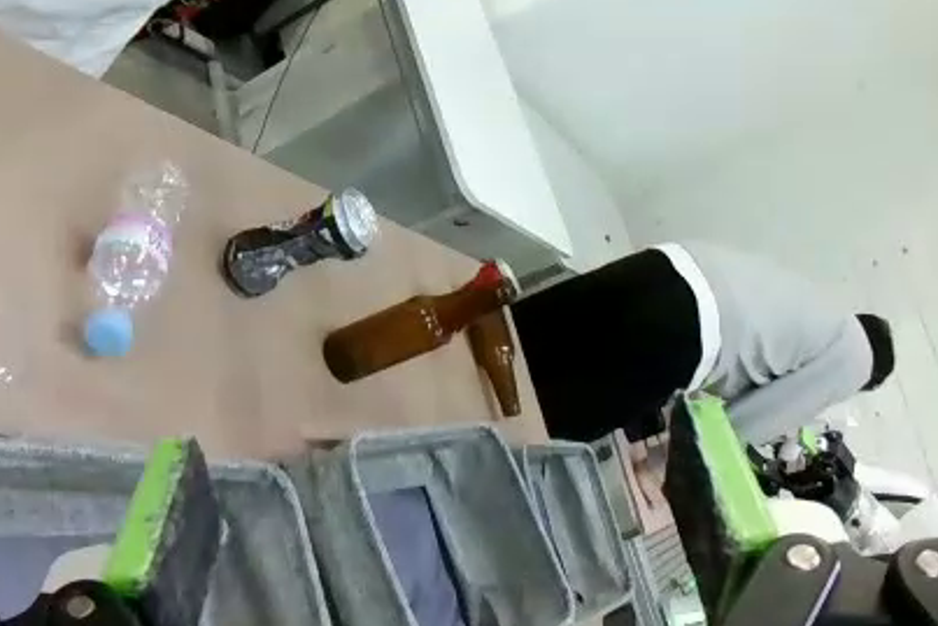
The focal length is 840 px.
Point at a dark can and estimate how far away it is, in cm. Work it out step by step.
Pixel: (336, 231)
Edges: (224, 275), (372, 214)
Size in pixels = √((372 − 224)² + (275 − 214)²) = 160 px
True size ≈ 13.7 cm
Depth = focal length × true size / size in pixels = 840 × 13.7 / 160 = 71.9 cm
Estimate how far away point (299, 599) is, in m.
0.503
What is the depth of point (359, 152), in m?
2.494
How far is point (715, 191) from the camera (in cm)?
390.7
